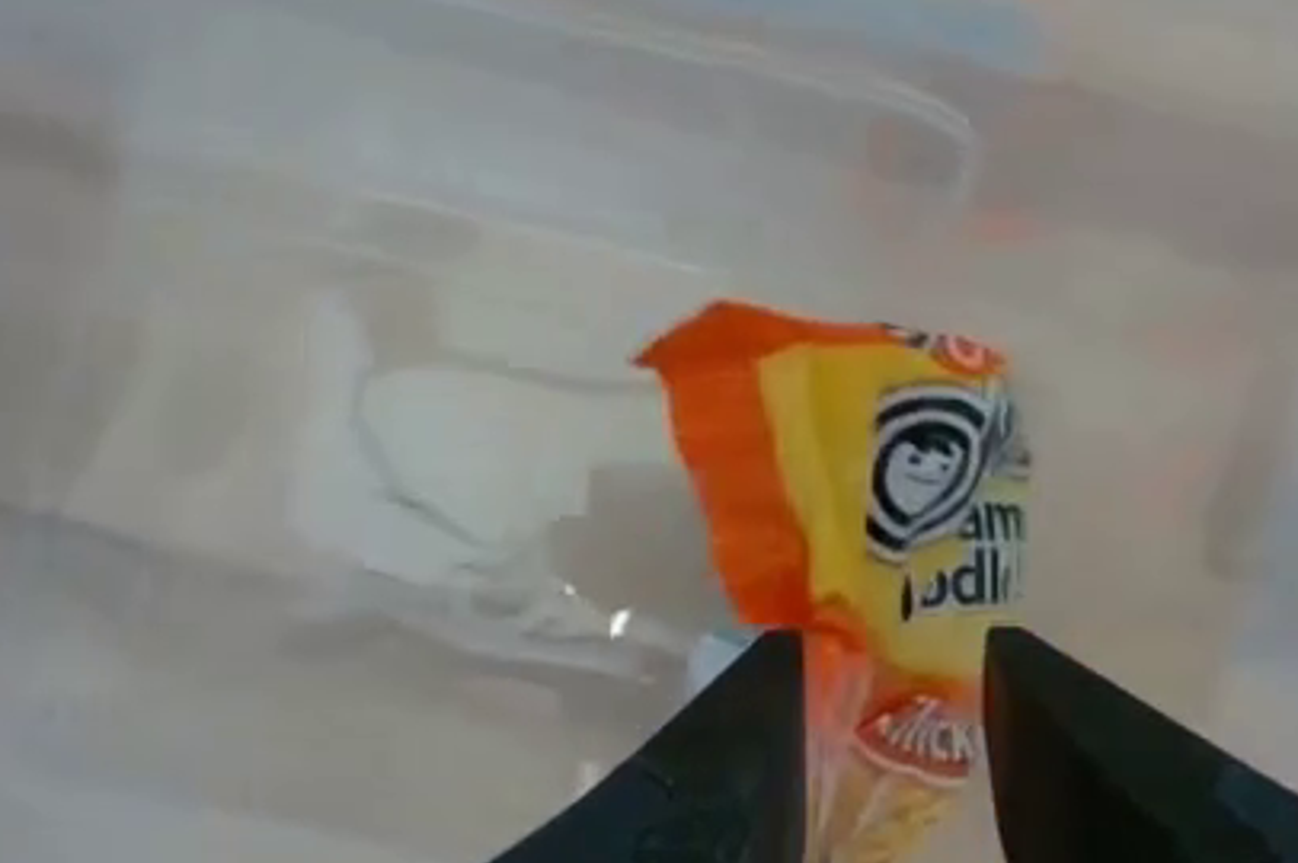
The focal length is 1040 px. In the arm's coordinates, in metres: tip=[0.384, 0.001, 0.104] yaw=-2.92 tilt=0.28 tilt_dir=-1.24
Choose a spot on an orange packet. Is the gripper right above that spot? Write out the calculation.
Orange packet: pixel (874, 599)
Going straight down, the gripper lands at: (901, 643)
Error right in the picture ≈ -0.003 m
Error up in the picture ≈ 0.006 m
Picture right, in the arm's axes = (cos(yaw), sin(yaw)) = (cos(-2.92), sin(-2.92)) = (-0.976, -0.220)
Picture up, in the arm's axes = (-sin(yaw), cos(yaw)) = (0.220, -0.976)
Move = error right · picture right + error up · picture up = -0.003 · (-0.976, -0.220) + 0.006 · (0.220, -0.976) = (0.004, -0.005) m
New position = tip + move = (0.384, 0.001) + (0.004, -0.005) = (0.388, -0.004) m
Length of the move = √(0.004² + (-0.005)²) = 0.006 m
Lined up (within 0.02 m)? 0.006 < 0.02, so yes
